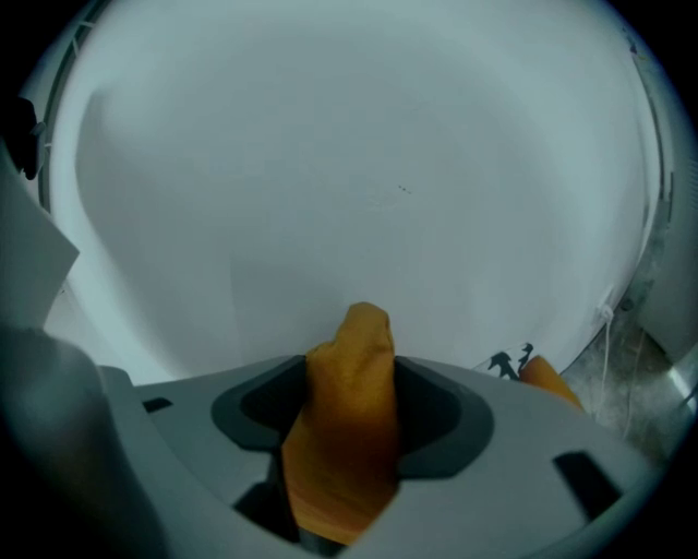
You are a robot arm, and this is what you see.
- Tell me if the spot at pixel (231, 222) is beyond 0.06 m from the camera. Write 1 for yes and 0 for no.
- 1
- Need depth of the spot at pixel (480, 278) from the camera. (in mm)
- 110 mm.
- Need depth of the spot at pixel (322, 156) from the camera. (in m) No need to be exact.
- 0.08 m.
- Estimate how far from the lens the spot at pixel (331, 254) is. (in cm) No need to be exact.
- 11 cm.
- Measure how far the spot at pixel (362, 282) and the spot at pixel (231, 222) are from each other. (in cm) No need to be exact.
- 10 cm.
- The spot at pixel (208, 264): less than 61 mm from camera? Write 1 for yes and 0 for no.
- 0
